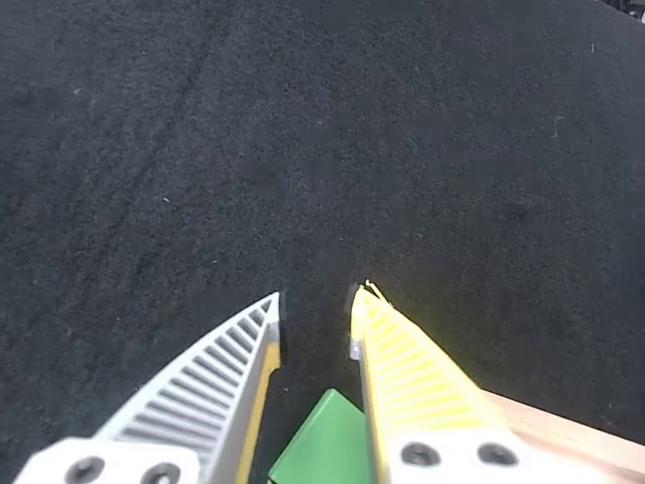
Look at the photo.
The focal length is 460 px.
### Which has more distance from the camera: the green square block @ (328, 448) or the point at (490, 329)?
The point at (490, 329)

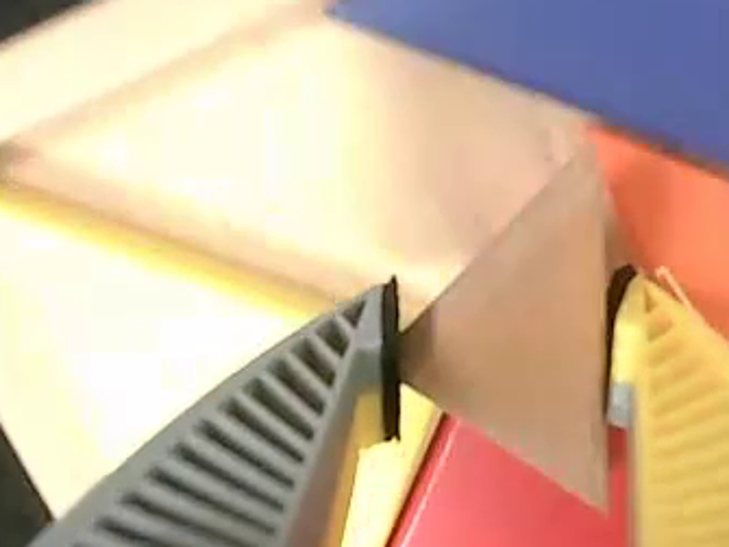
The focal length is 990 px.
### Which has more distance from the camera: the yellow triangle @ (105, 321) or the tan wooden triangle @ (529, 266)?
The yellow triangle

